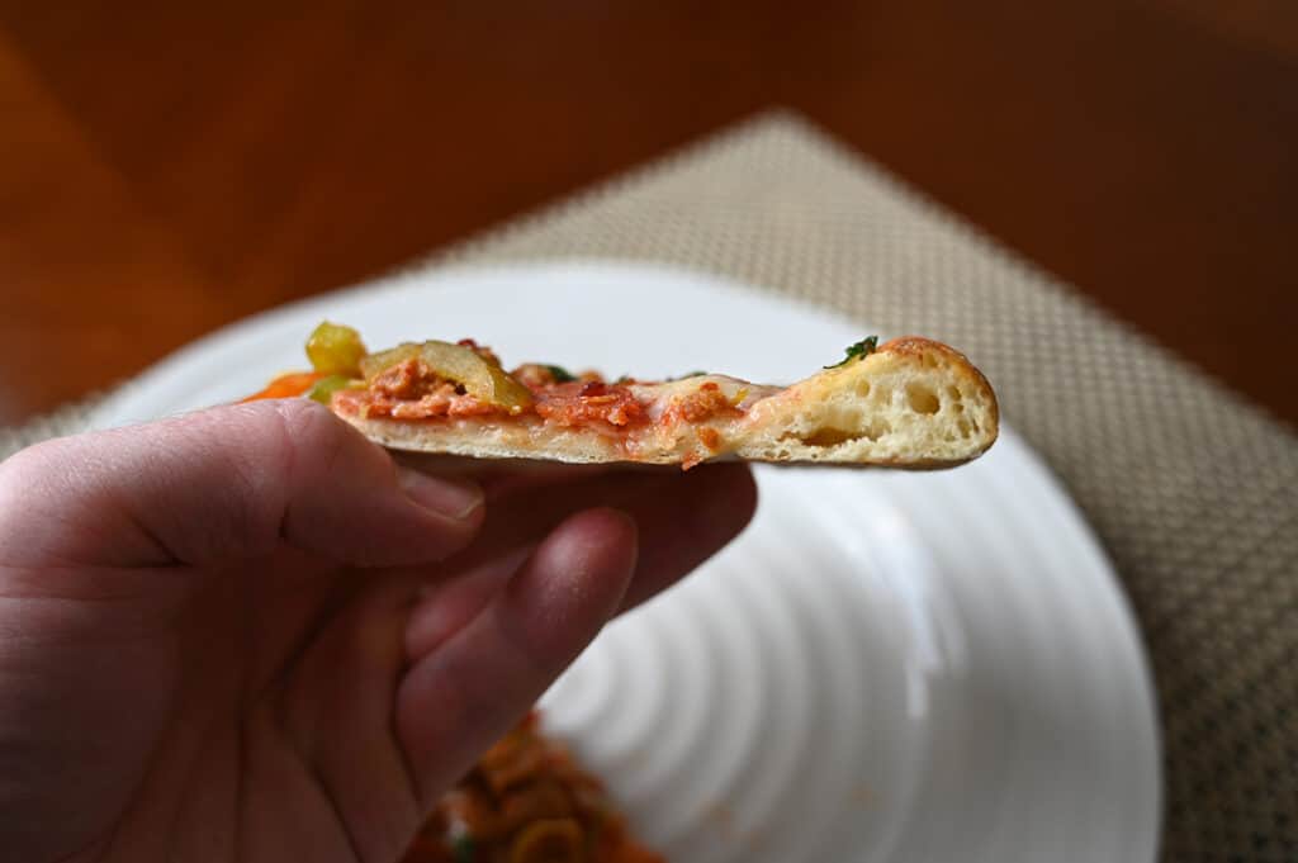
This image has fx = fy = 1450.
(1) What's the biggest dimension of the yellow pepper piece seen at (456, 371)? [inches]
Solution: Approximately 1.0 in.
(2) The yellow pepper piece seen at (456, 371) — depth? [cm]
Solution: It's about 21.7 cm away.
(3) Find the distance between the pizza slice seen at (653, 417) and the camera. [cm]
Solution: Roughly 21.4 cm.
